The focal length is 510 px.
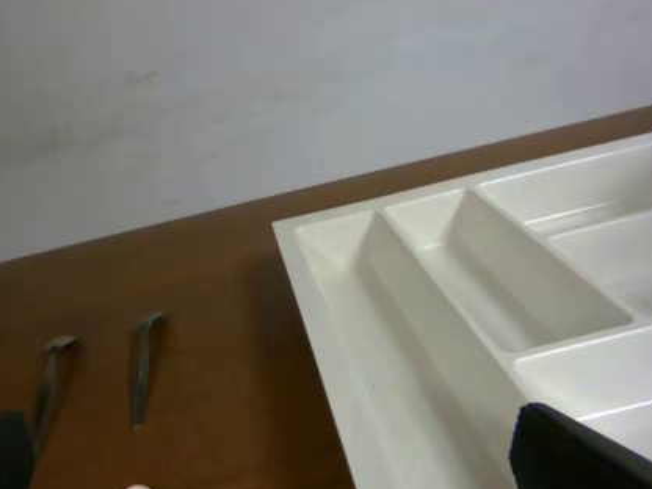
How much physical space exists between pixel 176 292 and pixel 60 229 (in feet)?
0.727

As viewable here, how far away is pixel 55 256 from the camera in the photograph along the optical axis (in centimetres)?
56.4

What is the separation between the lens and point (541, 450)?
0.090m

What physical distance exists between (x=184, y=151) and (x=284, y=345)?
305mm

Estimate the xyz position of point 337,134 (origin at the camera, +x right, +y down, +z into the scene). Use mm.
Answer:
(13, -133, 621)

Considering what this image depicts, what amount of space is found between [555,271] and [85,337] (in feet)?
1.210

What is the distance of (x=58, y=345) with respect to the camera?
0.404 meters

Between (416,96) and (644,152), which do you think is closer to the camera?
(644,152)

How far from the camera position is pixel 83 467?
0.982 feet

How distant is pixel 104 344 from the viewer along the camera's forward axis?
40.7cm

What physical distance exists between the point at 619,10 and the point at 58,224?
28.31 inches

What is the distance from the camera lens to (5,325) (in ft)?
1.479

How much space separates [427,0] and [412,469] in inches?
19.70

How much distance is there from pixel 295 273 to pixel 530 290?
17.0 cm

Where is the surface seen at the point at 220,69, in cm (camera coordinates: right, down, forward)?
(-11.7, -19.2, 55.5)

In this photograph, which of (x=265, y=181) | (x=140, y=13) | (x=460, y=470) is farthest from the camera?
(x=265, y=181)

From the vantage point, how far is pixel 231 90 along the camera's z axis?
0.566 m

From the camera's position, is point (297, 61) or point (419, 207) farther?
point (297, 61)

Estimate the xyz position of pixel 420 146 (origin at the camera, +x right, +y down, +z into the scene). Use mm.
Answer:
(117, -122, 654)

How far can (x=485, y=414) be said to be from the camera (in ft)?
0.958

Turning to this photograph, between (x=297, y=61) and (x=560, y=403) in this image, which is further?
(x=297, y=61)

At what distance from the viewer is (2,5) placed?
472 millimetres

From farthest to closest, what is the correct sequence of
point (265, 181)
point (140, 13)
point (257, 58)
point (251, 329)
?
1. point (265, 181)
2. point (257, 58)
3. point (140, 13)
4. point (251, 329)
